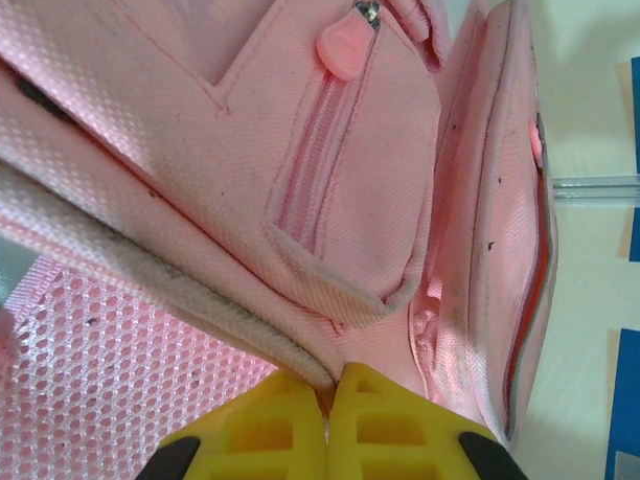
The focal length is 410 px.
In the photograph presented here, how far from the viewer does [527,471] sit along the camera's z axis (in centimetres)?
59.5

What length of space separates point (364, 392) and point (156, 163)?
55 millimetres

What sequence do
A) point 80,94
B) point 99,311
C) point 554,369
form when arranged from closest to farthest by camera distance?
point 80,94, point 99,311, point 554,369

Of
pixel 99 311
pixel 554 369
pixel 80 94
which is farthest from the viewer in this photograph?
pixel 554 369

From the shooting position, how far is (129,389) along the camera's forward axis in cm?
9.3

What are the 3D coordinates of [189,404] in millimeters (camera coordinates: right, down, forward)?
(-32, 41, 102)

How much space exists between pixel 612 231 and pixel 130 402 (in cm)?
78.0

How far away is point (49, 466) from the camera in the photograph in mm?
86

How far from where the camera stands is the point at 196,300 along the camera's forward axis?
0.07 m

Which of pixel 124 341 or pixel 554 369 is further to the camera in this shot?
pixel 554 369

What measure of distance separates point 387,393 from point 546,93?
2.005 feet

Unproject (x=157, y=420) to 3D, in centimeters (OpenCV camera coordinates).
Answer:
(-3.9, 4.3, 9.8)

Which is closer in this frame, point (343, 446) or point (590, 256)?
point (343, 446)

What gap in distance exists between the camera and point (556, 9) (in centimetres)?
45.1

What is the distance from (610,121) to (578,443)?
0.46 meters

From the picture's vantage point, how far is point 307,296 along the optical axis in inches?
3.25

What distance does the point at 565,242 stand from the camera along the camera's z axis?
2.298 feet

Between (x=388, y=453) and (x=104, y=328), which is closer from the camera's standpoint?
(x=388, y=453)

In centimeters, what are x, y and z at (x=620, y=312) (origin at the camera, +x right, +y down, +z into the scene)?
(45.5, 10.9, 61.3)

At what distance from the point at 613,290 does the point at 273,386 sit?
72.2 cm

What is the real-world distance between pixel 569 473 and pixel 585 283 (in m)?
0.28

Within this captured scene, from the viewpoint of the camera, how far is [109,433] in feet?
0.30

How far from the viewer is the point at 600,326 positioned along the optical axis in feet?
2.03
